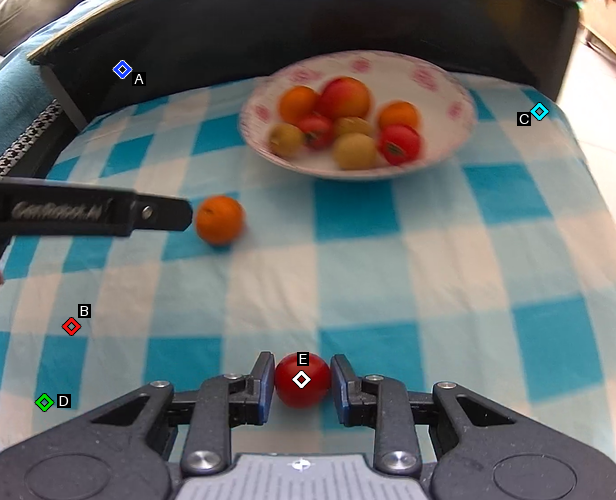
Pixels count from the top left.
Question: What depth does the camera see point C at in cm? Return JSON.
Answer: {"estimate_cm": 24.3}

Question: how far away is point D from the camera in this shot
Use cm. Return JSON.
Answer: {"estimate_cm": 17.3}

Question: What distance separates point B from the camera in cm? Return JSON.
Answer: {"estimate_cm": 20.6}

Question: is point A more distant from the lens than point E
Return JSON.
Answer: {"estimate": true}

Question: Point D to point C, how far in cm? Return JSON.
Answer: {"estimate_cm": 49.4}

